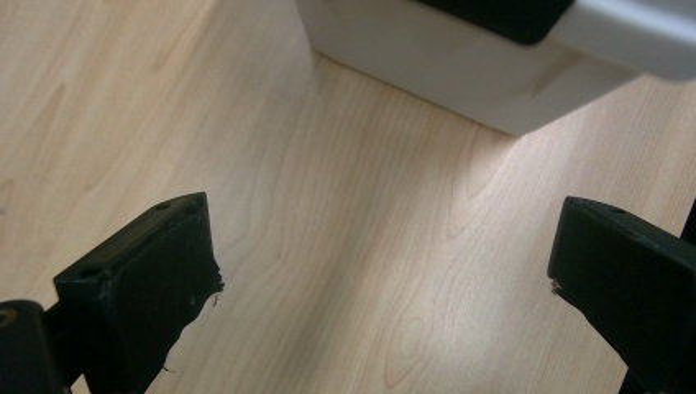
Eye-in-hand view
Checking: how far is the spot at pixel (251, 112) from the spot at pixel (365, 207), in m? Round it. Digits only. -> 0.10
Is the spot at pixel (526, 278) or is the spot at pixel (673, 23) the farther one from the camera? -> spot at pixel (526, 278)
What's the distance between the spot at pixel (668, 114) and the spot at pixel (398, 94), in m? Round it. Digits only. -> 0.17
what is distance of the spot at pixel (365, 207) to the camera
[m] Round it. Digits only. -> 0.22
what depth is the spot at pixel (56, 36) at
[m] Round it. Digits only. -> 0.25
